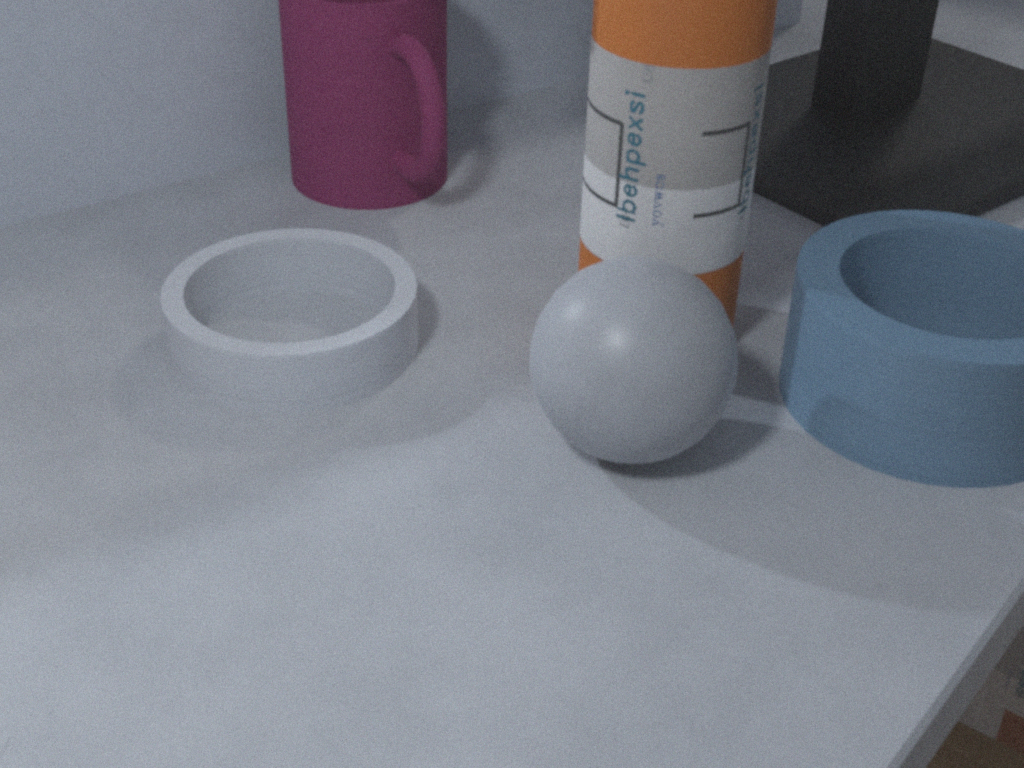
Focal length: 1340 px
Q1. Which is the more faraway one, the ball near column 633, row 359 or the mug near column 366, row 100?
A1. the mug

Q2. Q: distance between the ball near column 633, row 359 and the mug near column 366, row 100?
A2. 22.0 centimeters

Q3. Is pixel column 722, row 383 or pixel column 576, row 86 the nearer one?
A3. pixel column 722, row 383

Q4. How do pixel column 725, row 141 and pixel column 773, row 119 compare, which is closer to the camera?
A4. pixel column 725, row 141

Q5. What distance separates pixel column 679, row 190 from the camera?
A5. 44.5 centimeters

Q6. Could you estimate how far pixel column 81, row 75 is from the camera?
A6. 55.7 centimeters

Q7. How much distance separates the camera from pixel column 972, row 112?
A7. 67.1 centimeters

